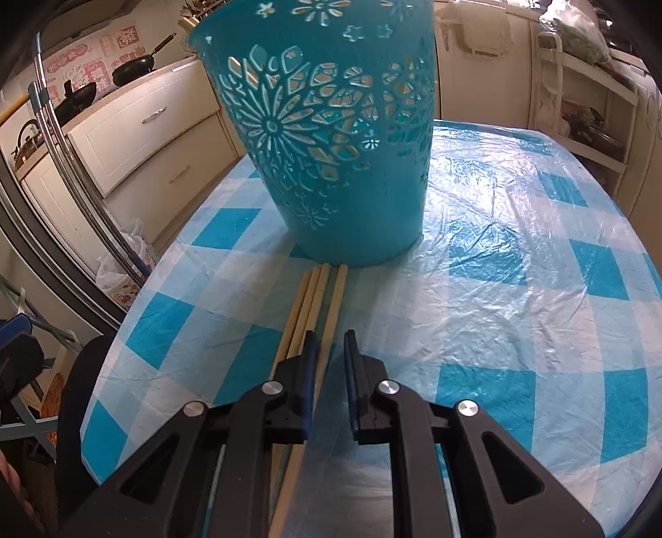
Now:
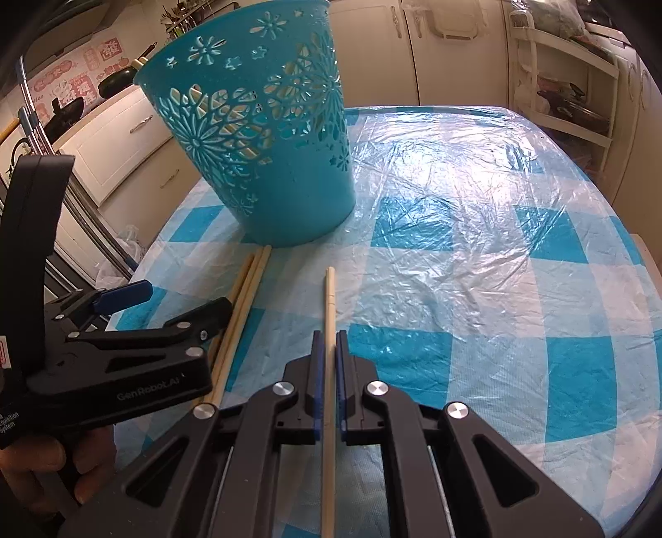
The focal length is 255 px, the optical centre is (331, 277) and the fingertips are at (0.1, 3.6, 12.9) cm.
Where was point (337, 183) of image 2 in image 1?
[419, 202]
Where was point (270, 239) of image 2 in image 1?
[332, 258]
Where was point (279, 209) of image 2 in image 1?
[358, 225]
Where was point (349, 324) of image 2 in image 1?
[440, 364]
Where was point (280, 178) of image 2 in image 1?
[371, 189]
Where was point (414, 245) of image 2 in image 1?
[492, 277]
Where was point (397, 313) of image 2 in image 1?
[486, 352]
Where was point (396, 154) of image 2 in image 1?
[452, 173]
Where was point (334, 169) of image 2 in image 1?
[421, 186]
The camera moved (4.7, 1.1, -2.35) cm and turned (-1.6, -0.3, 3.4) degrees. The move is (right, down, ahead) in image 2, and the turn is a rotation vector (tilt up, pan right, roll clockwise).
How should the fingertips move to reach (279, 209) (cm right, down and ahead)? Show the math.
Same point in image 1: (358, 225)
Lens distortion: small
Corrected for the turn = (358, 225) rotated by (1.6, 0.3, -3.4) degrees = (356, 216)
Parallax in x = 356 - 279 = 77 px
Pixels from centre = 356 - 331 = 25 px
Depth = (focal length * move right - pixels from centre * move ahead) / parallax = (255 * 4.7 - 25 * (-2.35)) / 77 = (1198.5 - (-58.75)) / 77 = 1257.25 / 77 = 16.3 cm
Right of the camera ≈ -3.5 cm
Down from the camera ≈ -4.5 cm
Offset = (right, down, depth) - fingertips = (-3.5, -4.5, 16.3) - (0.1, 3.6, 12.9) = (-3.6, -8.1, 3.4) cm
Would the fingertips close on that exact spot? no
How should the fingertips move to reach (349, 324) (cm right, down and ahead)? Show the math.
Same point in image 1: (440, 364)
Lens distortion: too large to triangulate
Estimated depth ≈ 13.6 cm
Right of the camera = (x - centre x) * depth / focal length = (349 - 331) * 13.6 / 255 = 1.0 cm
Down from the camera = (y - centre y) * depth / focal length = (324 - 277) * 13.6 / 255 = 2.5 cm
Offset = (right, down, depth) - fingertips = (1.0, 2.5, 13.6) - (0.1, 3.6, 12.9) = (0.9, -1.1, 0.7) cm
Would the fingertips close on that exact spot? maybe
